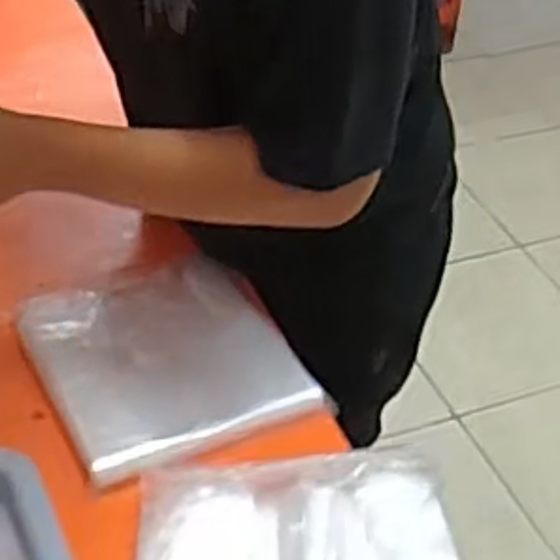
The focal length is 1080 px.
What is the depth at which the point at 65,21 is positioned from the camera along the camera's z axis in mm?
1429

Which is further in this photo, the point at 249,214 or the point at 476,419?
the point at 476,419

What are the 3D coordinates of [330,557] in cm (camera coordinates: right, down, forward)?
(3.7, 20.1, 79.0)

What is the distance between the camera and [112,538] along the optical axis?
0.818m

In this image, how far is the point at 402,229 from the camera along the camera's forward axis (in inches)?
41.18

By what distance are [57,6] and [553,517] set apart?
1200 mm

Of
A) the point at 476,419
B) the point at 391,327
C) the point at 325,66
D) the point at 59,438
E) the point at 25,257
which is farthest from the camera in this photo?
the point at 476,419

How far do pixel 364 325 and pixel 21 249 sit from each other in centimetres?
40.5

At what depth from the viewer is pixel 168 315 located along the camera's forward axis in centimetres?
100.8

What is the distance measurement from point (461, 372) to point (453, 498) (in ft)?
0.853

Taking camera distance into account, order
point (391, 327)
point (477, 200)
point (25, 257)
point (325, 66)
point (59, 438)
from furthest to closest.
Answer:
point (477, 200) → point (25, 257) → point (391, 327) → point (59, 438) → point (325, 66)

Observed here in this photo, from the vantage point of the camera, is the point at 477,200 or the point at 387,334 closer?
the point at 387,334

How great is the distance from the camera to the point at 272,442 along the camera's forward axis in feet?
3.014

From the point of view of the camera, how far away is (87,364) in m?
0.941

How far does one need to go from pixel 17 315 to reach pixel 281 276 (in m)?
0.256

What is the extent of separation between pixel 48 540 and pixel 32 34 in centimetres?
88.3

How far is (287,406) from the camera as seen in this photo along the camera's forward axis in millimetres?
935

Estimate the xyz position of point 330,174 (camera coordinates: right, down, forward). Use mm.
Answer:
(37, -76, 773)

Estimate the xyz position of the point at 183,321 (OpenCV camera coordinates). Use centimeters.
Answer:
(-9.0, 3.9, 100.4)

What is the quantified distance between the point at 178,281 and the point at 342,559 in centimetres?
37.4

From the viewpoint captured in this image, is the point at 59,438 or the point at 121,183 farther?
the point at 59,438

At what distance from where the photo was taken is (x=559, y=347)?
88.01 inches

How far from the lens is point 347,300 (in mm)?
1065
